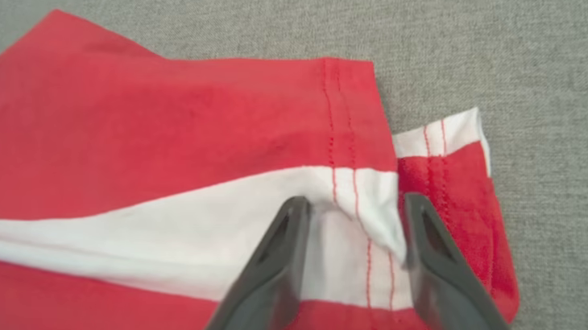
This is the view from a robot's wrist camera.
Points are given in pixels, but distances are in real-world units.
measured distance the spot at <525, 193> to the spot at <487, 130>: 2.5 centimeters.
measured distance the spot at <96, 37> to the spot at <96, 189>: 9.2 centimeters.
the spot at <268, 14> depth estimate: 19.3 centimeters.
